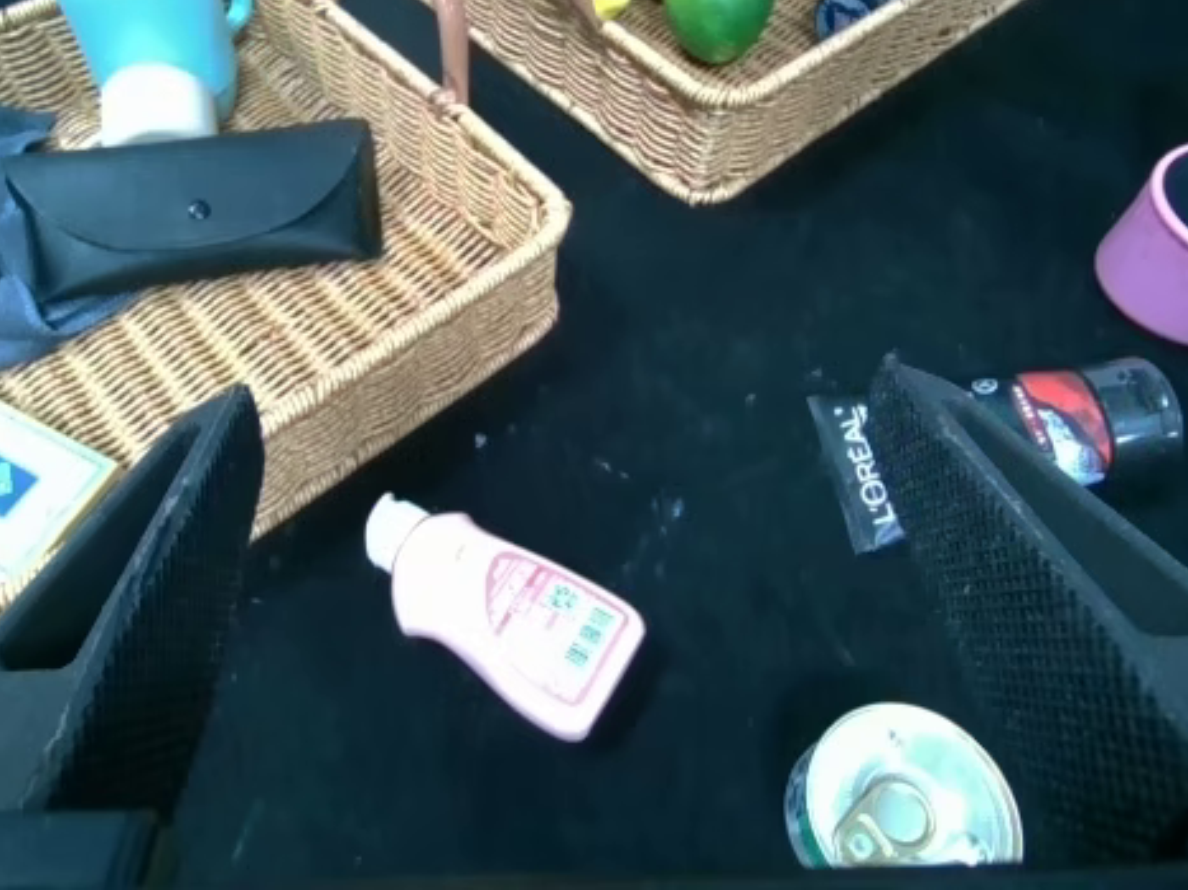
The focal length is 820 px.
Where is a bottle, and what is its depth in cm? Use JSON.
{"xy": [545, 634], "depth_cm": 29.4}
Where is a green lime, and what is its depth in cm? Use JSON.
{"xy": [726, 21], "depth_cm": 45.3}
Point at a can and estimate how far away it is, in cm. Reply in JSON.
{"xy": [901, 799], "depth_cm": 26.2}
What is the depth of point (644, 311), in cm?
40.6
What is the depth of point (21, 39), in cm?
42.8
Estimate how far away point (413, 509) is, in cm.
32.7
